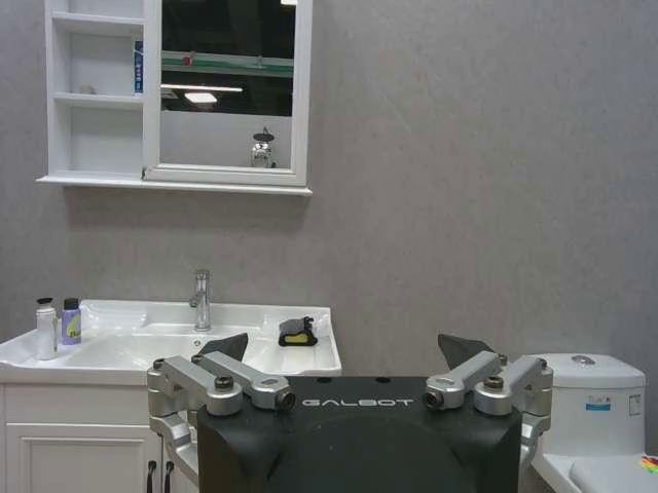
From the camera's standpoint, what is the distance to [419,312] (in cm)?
136.2

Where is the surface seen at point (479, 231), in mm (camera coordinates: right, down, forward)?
(522, -59, 1344)

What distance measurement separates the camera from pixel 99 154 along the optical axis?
1.25m

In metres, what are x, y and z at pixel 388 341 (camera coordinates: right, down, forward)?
(0.218, 0.315, 1.366)

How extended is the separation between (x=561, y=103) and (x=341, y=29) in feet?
2.50

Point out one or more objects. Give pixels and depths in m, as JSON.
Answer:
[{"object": "shorter purple bottle", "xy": [69, 323], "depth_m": 1.044}, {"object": "towel", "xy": [297, 333], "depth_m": 1.137}]

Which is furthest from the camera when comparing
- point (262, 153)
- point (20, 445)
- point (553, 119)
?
point (553, 119)

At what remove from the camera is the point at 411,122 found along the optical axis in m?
1.30

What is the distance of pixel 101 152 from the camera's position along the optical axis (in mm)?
1248

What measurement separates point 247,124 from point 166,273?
21.41 inches

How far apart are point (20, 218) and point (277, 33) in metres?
0.99

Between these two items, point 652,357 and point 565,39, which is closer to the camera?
point 565,39

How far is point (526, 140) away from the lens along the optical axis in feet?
4.33

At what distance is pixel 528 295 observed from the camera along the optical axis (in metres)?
1.38

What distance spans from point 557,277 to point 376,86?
894 mm

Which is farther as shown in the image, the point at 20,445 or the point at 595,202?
the point at 595,202

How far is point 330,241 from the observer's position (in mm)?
1320

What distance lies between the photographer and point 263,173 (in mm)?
1175
